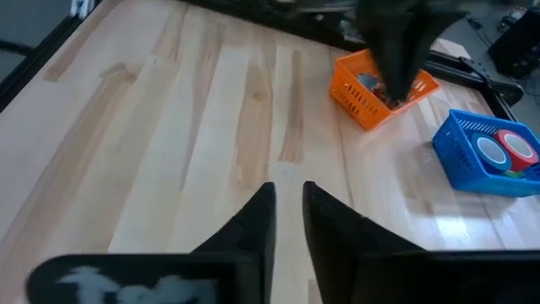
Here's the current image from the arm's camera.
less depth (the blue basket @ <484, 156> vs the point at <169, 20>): The blue basket @ <484, 156>
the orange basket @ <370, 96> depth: 36.4 centimeters
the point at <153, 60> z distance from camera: 36.7 centimeters
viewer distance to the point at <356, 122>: 40.8 centimeters
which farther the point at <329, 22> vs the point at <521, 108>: The point at <521, 108>
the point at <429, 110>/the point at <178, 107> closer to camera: The point at <178, 107>
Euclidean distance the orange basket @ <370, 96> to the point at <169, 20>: 32.4 centimeters
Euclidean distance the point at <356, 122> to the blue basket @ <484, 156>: 17.0 centimeters
